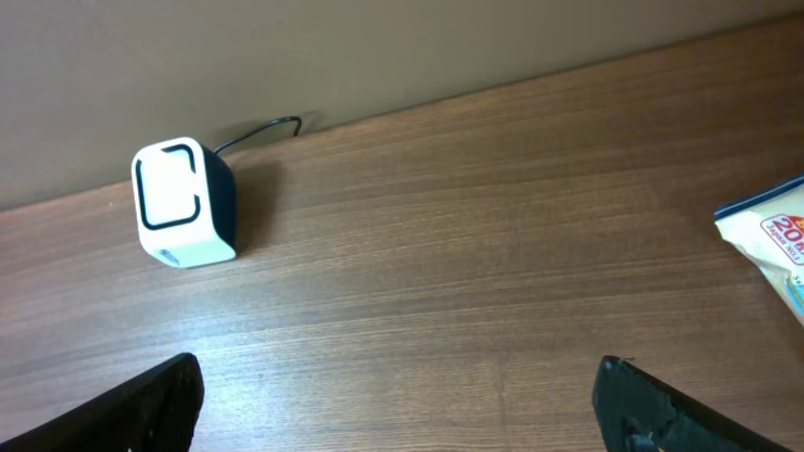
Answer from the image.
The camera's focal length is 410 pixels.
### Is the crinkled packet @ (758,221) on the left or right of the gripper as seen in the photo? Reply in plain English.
The answer is right.

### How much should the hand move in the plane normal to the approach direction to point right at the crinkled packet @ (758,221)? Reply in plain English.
It's 27.9 cm right and 5.7 cm down in the gripper's frame.

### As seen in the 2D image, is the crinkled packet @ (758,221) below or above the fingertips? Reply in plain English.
The crinkled packet @ (758,221) appears above the fingertips in the 2D image.

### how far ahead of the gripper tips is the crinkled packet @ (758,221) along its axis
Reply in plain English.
About 21.7 cm.

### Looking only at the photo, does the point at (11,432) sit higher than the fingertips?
No.

